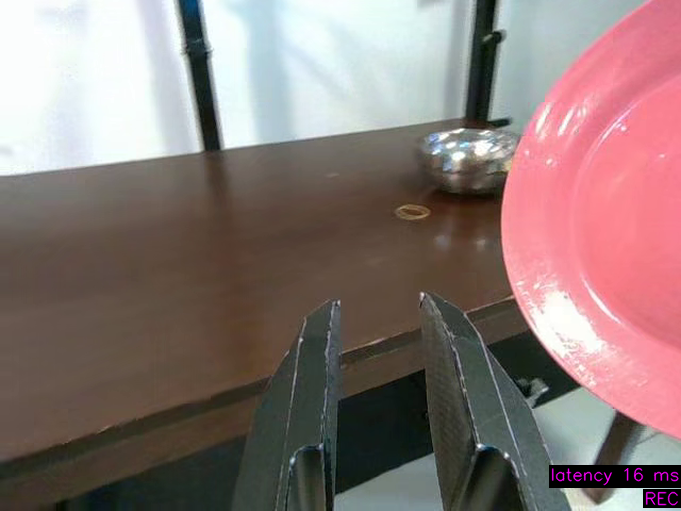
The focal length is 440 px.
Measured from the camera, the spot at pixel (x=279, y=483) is 6 cm away.
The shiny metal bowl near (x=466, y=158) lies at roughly 59 cm from the camera.
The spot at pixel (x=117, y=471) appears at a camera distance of 29 cm.
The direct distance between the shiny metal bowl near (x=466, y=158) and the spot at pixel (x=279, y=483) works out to 58 cm.
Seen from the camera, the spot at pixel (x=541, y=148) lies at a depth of 24 cm.
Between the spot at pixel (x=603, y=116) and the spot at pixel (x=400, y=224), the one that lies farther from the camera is the spot at pixel (x=400, y=224).
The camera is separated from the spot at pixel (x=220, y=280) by 43 cm.
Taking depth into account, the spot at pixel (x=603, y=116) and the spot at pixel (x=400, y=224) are 32 cm apart.
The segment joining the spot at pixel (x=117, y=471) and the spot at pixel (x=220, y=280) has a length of 19 cm.
